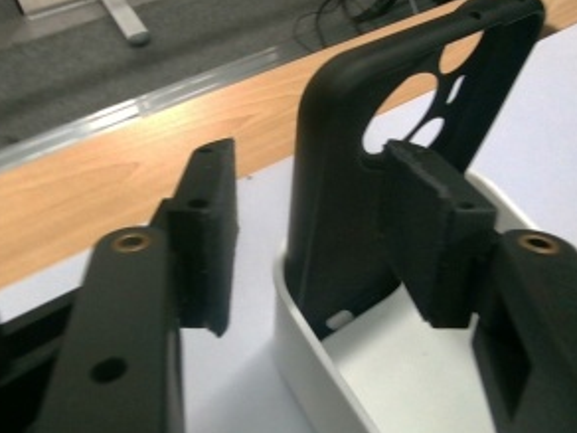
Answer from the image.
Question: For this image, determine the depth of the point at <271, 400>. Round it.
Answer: It's roughly 8 inches from the lens.

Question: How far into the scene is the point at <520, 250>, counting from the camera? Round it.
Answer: I'd say 3 inches.

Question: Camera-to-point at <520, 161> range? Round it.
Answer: 12 inches or so.

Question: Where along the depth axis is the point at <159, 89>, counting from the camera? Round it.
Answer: It's roughly 50 inches from the lens.

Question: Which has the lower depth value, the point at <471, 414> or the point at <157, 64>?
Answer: The closer one is the point at <471, 414>.

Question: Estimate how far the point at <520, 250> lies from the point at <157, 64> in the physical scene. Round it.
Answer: It's about 55 inches.

